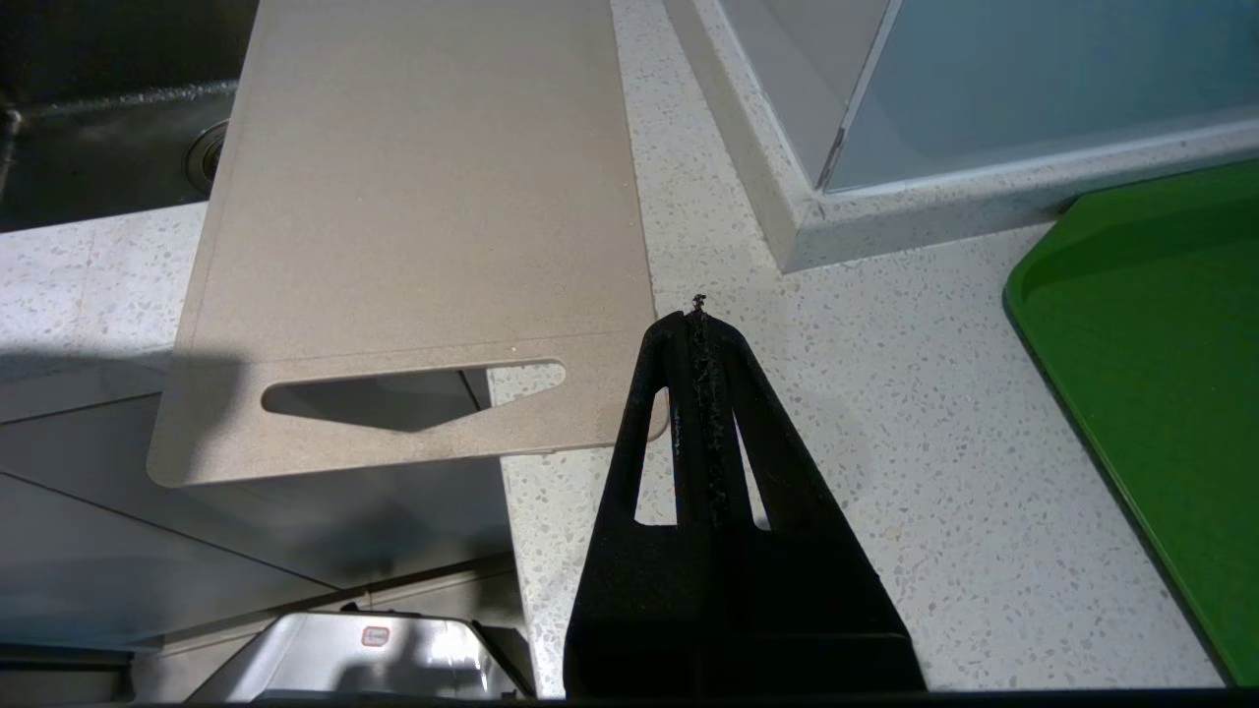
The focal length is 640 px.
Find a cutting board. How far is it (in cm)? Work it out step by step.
Position in the image: (421, 237)
Edge pixels: (201, 242), (642, 242)
Size in the image = 642 − 201 = 441 px
Actual size ≈ 24.9 cm
Distance from the camera = focal length × actual size ÷ size in the image = 640 × 24.9 ÷ 441 = 36.1 cm
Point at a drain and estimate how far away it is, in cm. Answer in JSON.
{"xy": [203, 158], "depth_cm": 65.7}
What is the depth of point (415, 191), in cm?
37.2
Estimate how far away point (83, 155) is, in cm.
65.7
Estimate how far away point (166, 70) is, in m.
0.672
